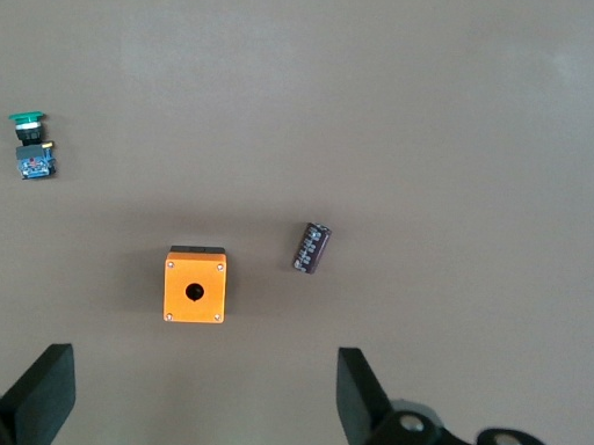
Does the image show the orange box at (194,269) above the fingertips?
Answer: Yes.
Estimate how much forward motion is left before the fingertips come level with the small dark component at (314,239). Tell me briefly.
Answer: 409 mm along the approach axis.
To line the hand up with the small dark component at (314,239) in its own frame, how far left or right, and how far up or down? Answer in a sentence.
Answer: Aligning the claw with the small dark component at (314,239) in the gripper frame takes 111 mm right and 44 mm down.
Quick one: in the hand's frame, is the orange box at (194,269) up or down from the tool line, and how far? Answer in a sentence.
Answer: In the end effector's frame, the vertical correction needed to align with the orange box at (194,269) is 71 mm down.
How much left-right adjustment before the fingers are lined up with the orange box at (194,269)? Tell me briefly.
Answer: Roughly 40 mm left for the orange box.
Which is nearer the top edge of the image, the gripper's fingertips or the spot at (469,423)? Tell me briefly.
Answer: The gripper's fingertips are closer to the top edge than the spot at (469,423).
